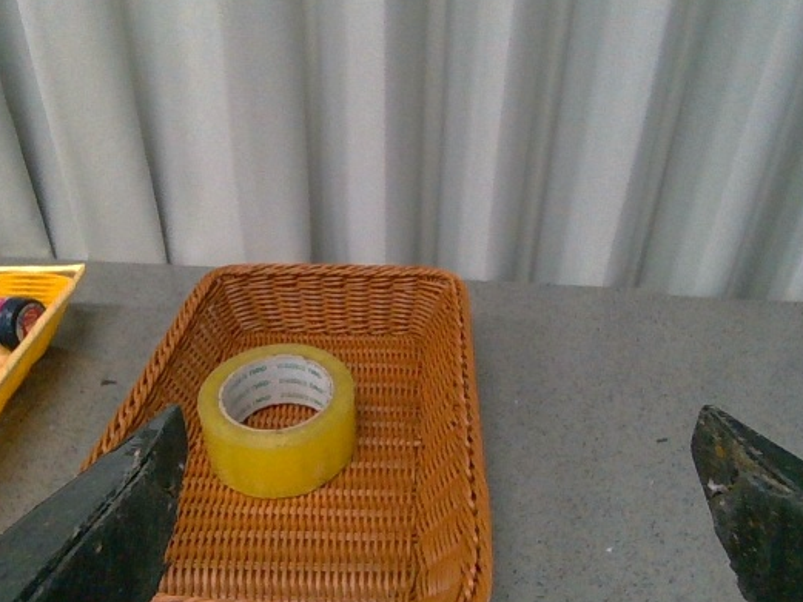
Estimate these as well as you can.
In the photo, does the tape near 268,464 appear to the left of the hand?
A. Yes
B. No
A. Yes
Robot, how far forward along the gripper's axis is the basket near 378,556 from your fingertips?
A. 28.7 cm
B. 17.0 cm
B. 17.0 cm
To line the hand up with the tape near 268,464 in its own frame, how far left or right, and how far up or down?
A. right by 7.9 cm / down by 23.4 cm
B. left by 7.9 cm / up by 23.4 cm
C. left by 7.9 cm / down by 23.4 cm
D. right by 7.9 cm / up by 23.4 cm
C. left by 7.9 cm / down by 23.4 cm
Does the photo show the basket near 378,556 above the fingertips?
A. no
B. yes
A. no
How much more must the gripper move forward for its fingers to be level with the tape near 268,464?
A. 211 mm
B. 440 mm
A. 211 mm
